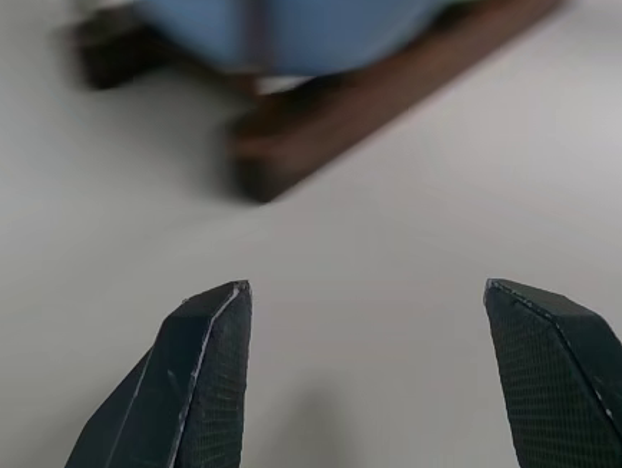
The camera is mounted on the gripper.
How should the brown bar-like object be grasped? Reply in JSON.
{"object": "brown bar-like object", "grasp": "close the jaws across its narrow width", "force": "moderate", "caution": "move slowly to avoid disturbing the blue item resting on it"}
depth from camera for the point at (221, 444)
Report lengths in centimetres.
7.6 cm
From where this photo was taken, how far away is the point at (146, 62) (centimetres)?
23.3 cm
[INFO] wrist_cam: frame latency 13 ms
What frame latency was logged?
The logged frame latency was 13 ms.
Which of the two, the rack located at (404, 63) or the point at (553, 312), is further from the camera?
the rack located at (404, 63)
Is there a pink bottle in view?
No, there isn't.
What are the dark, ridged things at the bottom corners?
They are the two fingers of the gripper.
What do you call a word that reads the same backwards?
A palindrome
